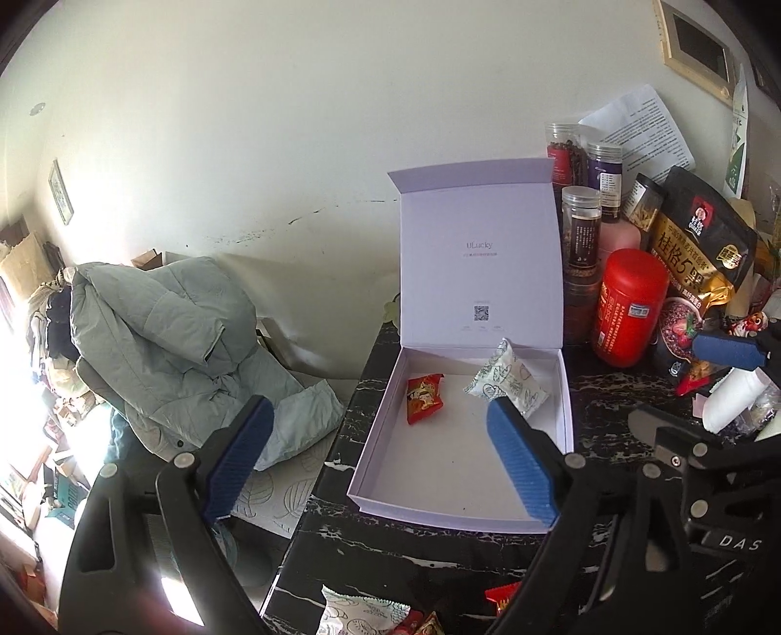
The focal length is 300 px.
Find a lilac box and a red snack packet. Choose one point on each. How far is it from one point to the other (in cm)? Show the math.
Lilac box: at (481, 252), depth ~ 37.8 cm
Red snack packet: at (424, 402), depth ~ 37.0 cm
Difference in the image plane ~ 21.0 cm
Depth difference = 37.8 - 37.0 = 0.8 cm
Total distance = sqrt(difference in the image plane**2 + depth difference**2) = sqrt(21.0**2 + 0.8**2) = 21.0 cm
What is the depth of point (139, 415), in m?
0.494
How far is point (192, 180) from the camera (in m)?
0.629
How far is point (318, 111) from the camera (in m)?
0.461
